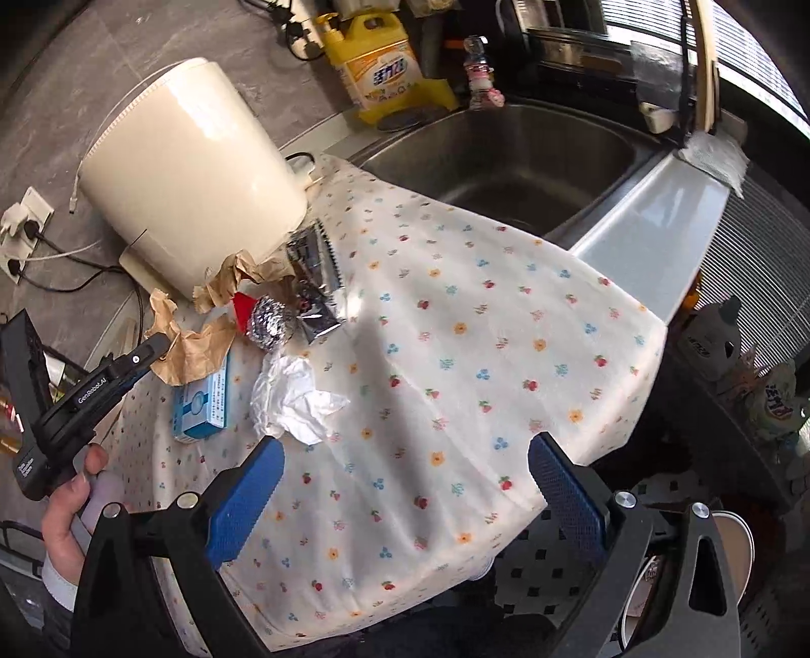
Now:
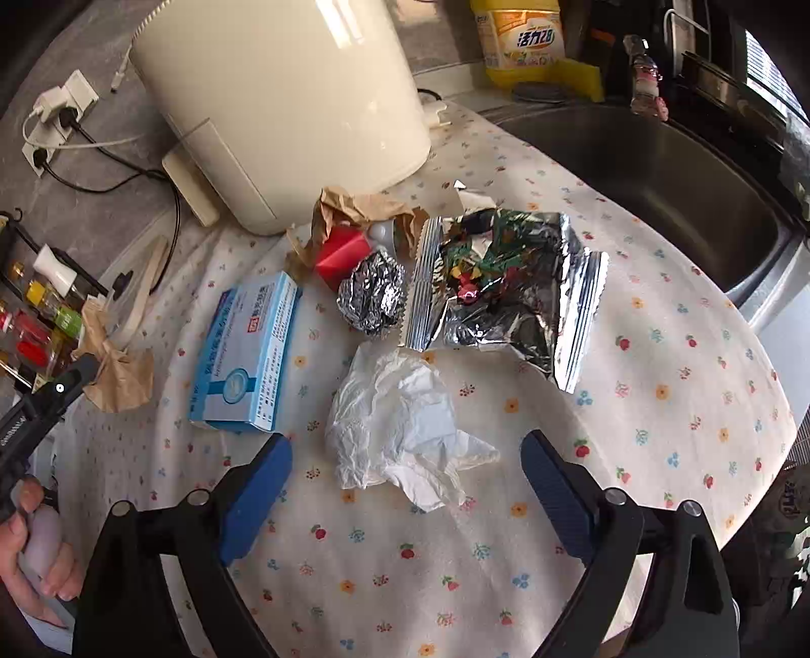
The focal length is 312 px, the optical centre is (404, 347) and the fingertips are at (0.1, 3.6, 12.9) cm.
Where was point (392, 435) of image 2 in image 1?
[278, 399]
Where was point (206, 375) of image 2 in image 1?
[180, 404]
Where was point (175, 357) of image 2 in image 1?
[159, 404]
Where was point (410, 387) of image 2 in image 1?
[289, 371]
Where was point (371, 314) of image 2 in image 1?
[264, 336]
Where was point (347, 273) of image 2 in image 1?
[249, 315]
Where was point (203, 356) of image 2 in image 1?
[177, 393]
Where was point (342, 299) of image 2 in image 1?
[250, 332]
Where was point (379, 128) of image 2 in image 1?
[262, 202]
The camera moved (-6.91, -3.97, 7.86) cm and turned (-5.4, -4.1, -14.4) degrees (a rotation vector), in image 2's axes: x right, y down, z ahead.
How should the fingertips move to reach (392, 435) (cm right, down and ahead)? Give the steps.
In image 1: (278, 399)
Lens distortion: small
With the camera's turn undone = (278, 399) rotated by (5.4, 4.1, 14.4) degrees = (299, 339)
Shift in y = 339 - 435 = -96 px
Pixels from centre = 339 - 347 = -8 px
Depth = (focal length × move down - pixels from centre × move ahead) / shift = (312 × (-3.97) - (-8) × 7.86) / (-96) = (-1238.64 - (-62.88)) / (-96) = -1175.76 / (-96) = 12.2 cm
Right of the camera = (x - centre x) × depth / focal length = (392 - 404) × 12.2 / 312 = -0.5 cm
Down from the camera = (y - centre y) × depth / focal length = (435 - 347) × 12.2 / 312 = 3.4 cm
From the fingertips = (right, down, depth) - fingertips = (-0.5, 3.4, 12.2) - (0.1, 3.6, 12.9) = (-0.6, -0.2, -0.7) cm
Between the fingers? yes
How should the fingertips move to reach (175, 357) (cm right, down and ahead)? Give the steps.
In image 1: (159, 404)
Lens distortion: too large to triangulate
Depth by eye ≈ 21.7 cm
Right of the camera ≈ -19.9 cm
Down from the camera ≈ 0.9 cm
From the fingertips = (right, down, depth) - fingertips = (-19.9, 0.9, 21.7) - (0.1, 3.6, 12.9) = (-20.0, -2.7, 8.8) cm
Between the fingers? no
